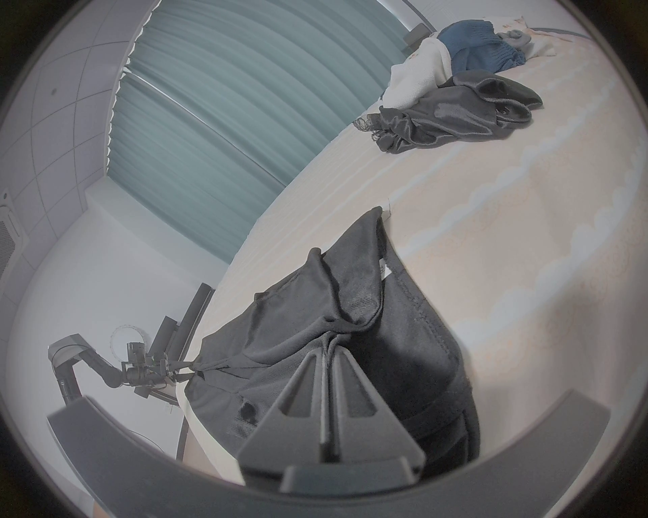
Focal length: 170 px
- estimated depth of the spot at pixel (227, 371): 225 mm.
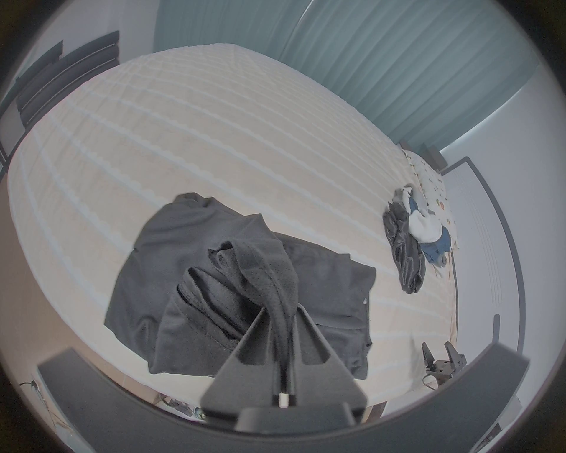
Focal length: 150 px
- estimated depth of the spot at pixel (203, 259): 162 mm.
